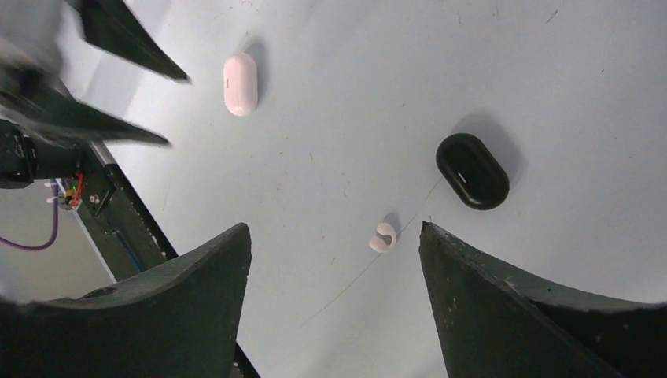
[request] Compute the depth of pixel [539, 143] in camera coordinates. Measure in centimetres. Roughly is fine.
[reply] 26 centimetres.
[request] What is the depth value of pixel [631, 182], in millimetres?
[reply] 238 millimetres.
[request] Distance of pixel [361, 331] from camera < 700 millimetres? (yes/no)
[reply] Yes.
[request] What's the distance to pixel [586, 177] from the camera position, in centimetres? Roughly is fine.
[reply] 25 centimetres.
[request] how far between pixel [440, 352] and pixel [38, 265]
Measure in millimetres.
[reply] 741 millimetres.
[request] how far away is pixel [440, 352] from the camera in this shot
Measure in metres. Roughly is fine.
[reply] 0.31 metres.
